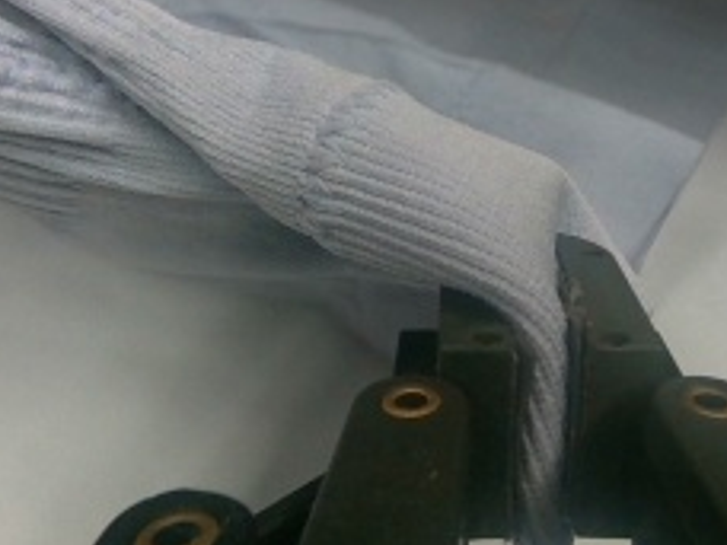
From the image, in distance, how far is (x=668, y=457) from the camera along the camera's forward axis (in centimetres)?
6.5

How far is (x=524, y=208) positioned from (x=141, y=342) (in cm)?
13.3

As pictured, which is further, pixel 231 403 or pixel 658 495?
pixel 231 403

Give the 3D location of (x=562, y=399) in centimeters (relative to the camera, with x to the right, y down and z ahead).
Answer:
(2.5, 1.6, 8.5)

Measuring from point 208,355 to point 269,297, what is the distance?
0.074 ft

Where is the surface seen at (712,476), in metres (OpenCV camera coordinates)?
(0.031, 0.018, 0.058)

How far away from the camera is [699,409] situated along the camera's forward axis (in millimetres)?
69

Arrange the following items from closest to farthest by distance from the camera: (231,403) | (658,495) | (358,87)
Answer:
(658,495) → (358,87) → (231,403)

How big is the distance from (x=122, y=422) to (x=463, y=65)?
0.487 feet

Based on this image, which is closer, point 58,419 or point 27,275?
point 58,419

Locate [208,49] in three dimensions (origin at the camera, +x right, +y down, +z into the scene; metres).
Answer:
(-0.024, -0.036, 0.114)

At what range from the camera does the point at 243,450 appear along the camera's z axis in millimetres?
180

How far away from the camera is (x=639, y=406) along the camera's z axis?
0.078m

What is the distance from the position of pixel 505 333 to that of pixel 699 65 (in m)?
0.186

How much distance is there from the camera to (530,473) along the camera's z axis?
8.4 centimetres

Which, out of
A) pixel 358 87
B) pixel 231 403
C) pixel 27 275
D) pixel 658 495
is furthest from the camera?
pixel 27 275

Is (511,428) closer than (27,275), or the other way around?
(511,428)

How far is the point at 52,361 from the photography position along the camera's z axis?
19.6 centimetres

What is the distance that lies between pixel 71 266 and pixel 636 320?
6.76 inches

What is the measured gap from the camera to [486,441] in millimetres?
79

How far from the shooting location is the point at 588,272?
9.5 cm

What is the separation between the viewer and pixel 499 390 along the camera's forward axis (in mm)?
80

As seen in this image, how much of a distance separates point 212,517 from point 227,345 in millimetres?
132
